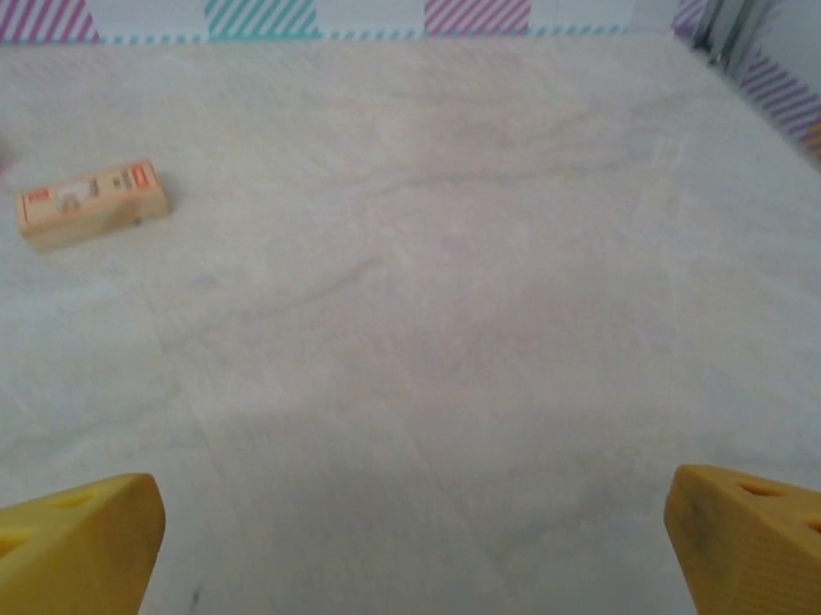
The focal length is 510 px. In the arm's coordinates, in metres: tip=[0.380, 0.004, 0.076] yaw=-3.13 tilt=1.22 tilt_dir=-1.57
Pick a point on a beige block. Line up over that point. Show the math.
Beige block: at (91, 200)
Going straight down, the gripper lands at: (406, 591)
Error right in the picture ~ -0.141 m
Error up in the picture ~ 0.152 m
Picture right, in the arm's axes = (cos(yaw), sin(yaw)) = (cos(-3.13), sin(-3.13)) = (-1.000, -0.012)
Picture up, in the arm's axes = (-sin(yaw), cos(yaw)) = (0.012, -1.000)
Move = error right * picture right + error up * picture up = -0.141 * (-1.000, -0.012) + 0.152 * (0.012, -1.000) = (0.143, -0.150) m
New position = tip + move = (0.380, 0.004) + (0.143, -0.150) = (0.523, -0.146) m
Distance to move = sqrt(0.143**2 + (-0.150)**2) = 0.207 m
Lined up to begin with (within 0.02 m)? 0.207 >= 0.02, so no
